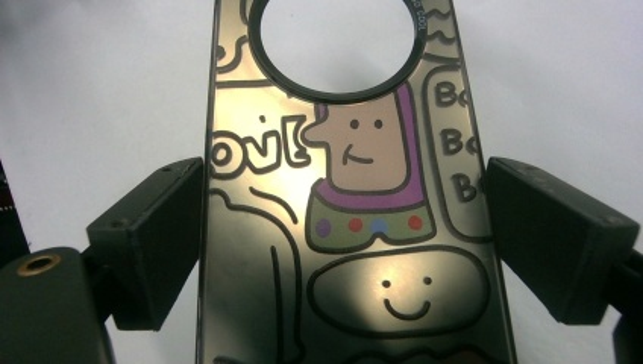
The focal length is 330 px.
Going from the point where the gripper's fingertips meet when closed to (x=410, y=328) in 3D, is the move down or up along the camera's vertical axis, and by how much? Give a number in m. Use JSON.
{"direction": "down", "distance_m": 0.026}

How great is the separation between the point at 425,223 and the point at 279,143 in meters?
0.041

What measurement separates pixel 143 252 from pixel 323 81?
0.148m

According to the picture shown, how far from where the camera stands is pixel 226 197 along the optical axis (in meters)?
0.081

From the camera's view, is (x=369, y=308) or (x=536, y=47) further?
(x=536, y=47)

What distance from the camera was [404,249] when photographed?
78 millimetres

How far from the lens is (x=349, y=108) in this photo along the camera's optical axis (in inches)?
3.48

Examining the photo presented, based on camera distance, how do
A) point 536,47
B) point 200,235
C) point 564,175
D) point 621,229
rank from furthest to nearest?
point 536,47 → point 564,175 → point 200,235 → point 621,229

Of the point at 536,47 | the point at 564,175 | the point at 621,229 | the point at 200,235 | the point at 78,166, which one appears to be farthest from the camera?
the point at 78,166

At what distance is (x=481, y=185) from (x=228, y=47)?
79 millimetres

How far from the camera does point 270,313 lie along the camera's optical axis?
0.247 ft

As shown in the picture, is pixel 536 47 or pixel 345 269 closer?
pixel 345 269

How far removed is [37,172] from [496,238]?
0.269 metres

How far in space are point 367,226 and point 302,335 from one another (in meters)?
0.029

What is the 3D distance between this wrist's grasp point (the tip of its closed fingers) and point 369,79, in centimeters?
9.3

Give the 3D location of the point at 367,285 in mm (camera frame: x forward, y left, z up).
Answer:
(76, -11, -24)

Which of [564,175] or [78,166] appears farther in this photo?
[78,166]

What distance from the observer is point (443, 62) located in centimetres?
9.2

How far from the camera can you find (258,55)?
9.4 centimetres

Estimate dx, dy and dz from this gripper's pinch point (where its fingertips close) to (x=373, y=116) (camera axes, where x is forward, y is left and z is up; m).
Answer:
(-0.025, -0.005, 0.024)

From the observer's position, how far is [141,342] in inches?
6.11

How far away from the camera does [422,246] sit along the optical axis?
0.078 meters

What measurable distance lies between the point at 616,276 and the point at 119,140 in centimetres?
24.0

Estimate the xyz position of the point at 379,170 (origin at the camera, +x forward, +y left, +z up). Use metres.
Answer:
(0.083, -0.015, 0.003)

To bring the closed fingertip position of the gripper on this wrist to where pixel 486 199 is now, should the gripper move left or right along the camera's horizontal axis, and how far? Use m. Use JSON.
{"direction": "right", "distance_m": 0.033}

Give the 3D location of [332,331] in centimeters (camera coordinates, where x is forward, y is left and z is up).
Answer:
(7.3, -0.3, -3.3)

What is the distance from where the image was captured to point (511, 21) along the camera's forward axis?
0.171 metres
